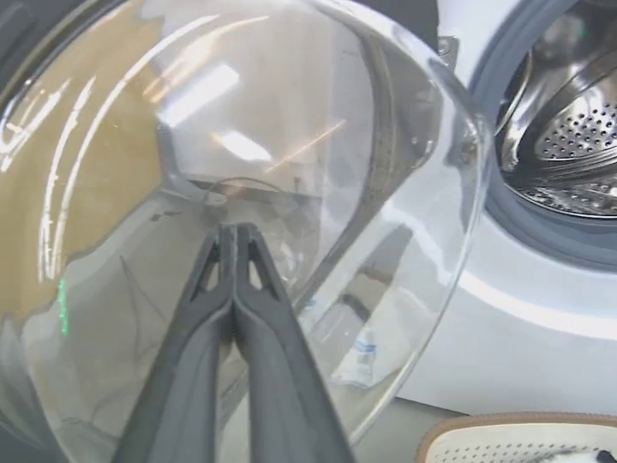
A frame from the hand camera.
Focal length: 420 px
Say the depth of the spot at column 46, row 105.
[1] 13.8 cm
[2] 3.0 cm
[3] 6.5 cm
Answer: [1]
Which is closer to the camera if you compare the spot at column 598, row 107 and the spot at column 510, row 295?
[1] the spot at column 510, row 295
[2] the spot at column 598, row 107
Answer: [1]
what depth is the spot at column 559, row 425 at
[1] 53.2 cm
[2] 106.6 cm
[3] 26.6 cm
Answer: [1]
